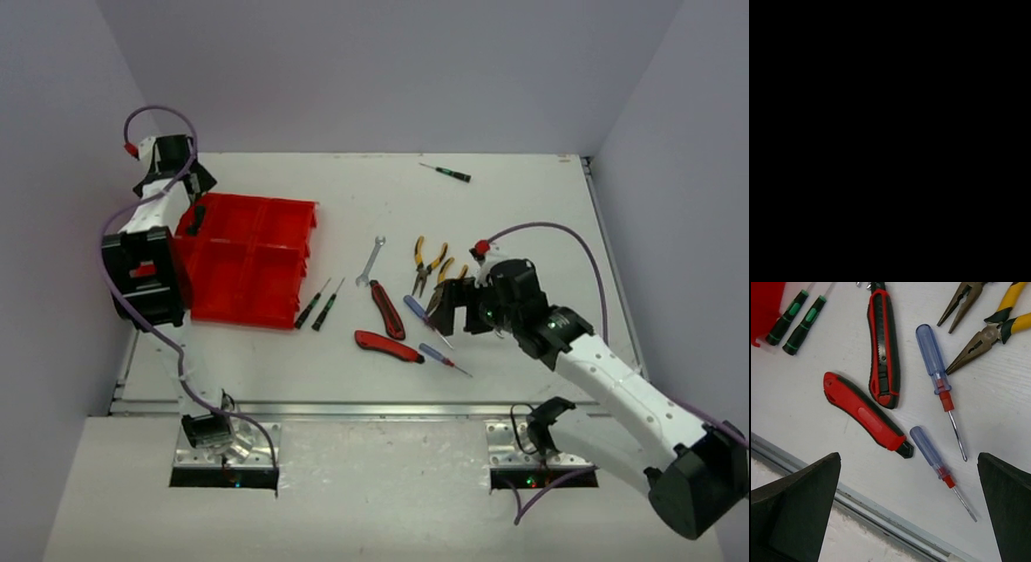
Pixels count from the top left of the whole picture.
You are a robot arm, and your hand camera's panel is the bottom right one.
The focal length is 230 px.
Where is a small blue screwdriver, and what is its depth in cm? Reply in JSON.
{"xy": [935, 457], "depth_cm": 27.1}
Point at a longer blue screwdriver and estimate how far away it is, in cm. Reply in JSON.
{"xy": [938, 381], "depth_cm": 25.7}
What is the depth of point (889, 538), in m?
0.31
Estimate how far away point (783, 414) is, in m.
0.37
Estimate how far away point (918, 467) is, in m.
0.29
